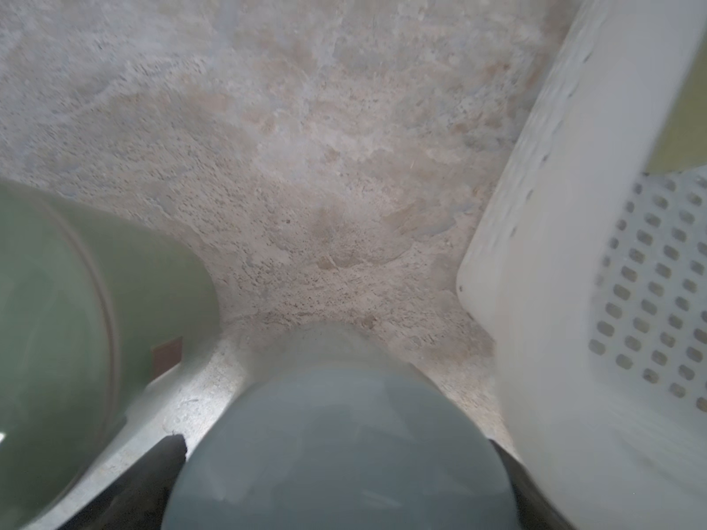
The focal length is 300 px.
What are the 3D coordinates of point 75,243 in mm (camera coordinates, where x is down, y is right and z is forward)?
(-5, -64, 63)

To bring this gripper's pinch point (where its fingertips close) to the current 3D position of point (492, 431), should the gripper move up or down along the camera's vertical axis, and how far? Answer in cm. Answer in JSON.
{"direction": "down", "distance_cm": 2.5}

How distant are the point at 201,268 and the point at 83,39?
12.2 centimetres

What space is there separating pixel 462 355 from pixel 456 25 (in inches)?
6.22

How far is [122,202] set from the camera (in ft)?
0.456

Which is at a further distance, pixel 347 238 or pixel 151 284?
pixel 347 238

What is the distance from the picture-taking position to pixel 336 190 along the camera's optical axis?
153 millimetres

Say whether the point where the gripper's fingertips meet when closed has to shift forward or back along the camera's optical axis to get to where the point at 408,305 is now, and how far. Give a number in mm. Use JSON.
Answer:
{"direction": "forward", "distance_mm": 62}

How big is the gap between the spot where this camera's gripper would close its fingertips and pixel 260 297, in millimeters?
77

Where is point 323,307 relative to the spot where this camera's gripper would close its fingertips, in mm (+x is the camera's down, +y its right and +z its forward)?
(-34, -8, 57)

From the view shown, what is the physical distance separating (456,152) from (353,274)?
7.9 cm

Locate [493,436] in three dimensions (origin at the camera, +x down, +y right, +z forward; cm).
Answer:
(8.3, 7.1, 15.7)

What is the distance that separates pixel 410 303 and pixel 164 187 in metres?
0.135

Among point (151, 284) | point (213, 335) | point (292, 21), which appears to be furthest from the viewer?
point (292, 21)

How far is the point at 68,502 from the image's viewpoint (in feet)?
0.425

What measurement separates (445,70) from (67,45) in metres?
0.188

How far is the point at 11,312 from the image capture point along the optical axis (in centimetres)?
5.2

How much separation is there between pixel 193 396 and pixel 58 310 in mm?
100

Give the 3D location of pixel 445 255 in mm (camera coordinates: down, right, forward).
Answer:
(-4, 46, 158)

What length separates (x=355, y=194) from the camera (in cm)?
15.4

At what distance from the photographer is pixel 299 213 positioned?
0.150 metres

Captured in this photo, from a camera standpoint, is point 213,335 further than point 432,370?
No

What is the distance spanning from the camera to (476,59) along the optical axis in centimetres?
16.3

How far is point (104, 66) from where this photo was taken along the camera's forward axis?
140 mm

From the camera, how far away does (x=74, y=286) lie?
0.195 feet

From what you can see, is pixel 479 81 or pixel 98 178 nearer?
pixel 98 178

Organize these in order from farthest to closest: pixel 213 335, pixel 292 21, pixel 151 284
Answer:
pixel 292 21
pixel 213 335
pixel 151 284
